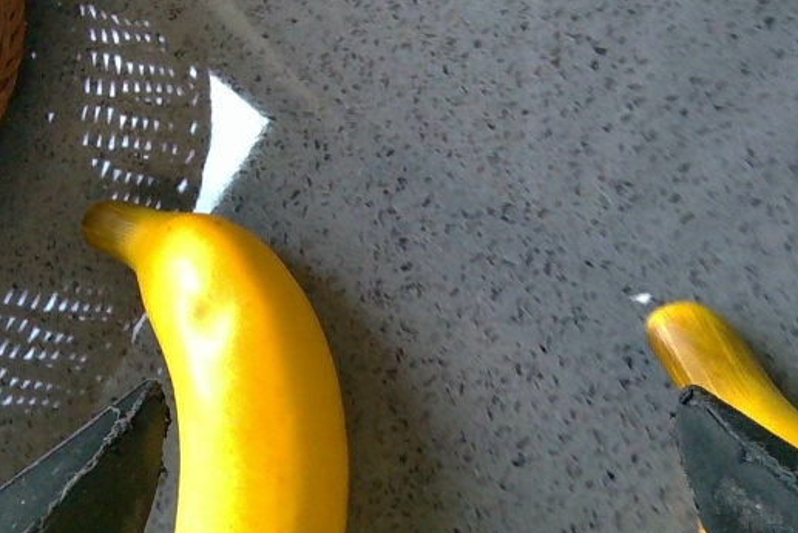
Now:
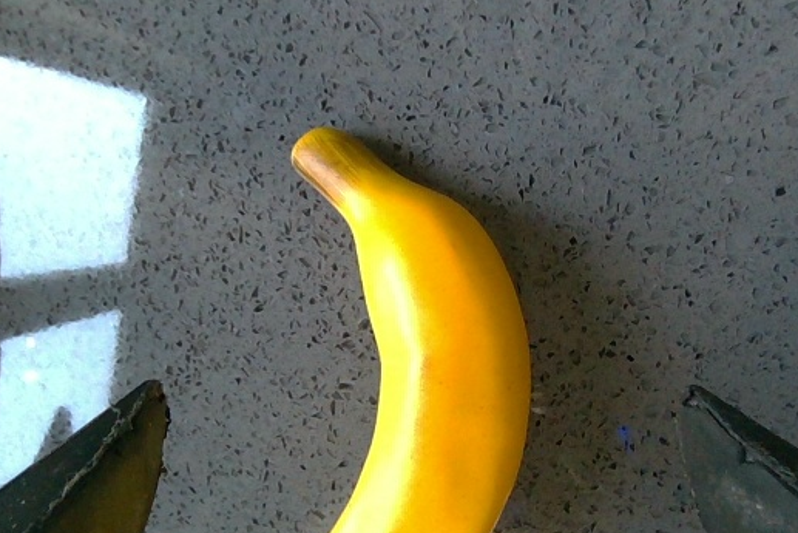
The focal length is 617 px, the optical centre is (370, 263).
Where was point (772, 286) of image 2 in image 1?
out of view
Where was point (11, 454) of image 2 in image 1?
hidden
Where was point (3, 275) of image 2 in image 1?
hidden
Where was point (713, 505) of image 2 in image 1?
on the gripper
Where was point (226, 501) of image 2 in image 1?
out of view
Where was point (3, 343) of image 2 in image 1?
hidden
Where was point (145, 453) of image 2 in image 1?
on the gripper
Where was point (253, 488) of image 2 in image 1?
out of view
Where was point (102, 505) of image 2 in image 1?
on the gripper
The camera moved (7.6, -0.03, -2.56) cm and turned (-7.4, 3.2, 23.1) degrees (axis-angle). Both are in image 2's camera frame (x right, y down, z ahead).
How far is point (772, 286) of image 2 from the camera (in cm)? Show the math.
Same point in image 1: out of view, so can't triangulate
Estimated depth ≈ 15.0 cm
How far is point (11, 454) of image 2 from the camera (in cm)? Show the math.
Same point in image 1: hidden, so can't triangulate
Estimated depth ≈ 21.0 cm
